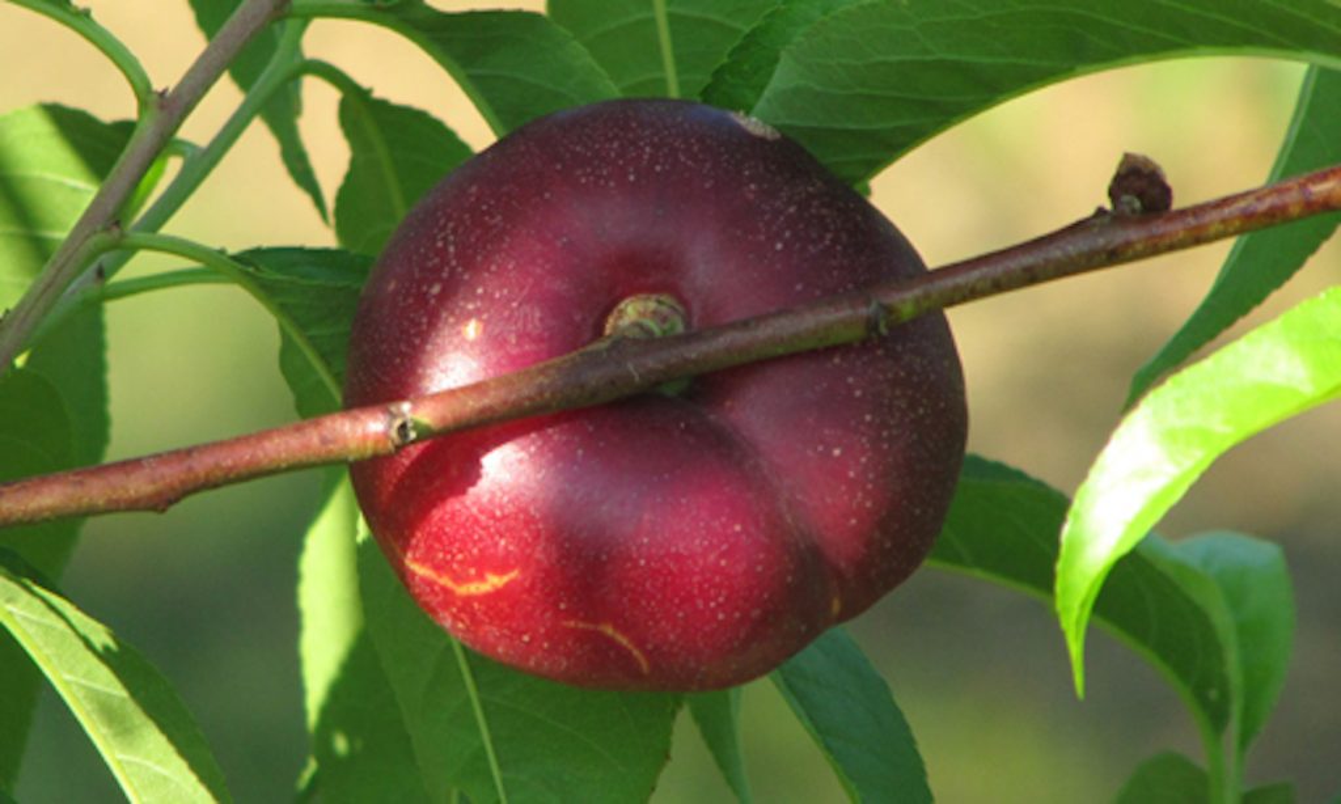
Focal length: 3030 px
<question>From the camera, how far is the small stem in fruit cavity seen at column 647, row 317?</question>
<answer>From the lens, the small stem in fruit cavity seen at column 647, row 317 is about 296 mm away.</answer>
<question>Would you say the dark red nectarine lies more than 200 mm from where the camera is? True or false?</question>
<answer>true</answer>
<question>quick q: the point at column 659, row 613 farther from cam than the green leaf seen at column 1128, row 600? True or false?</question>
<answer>false</answer>
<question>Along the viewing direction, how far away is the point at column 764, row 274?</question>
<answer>The point at column 764, row 274 appears at a camera distance of 297 mm.</answer>
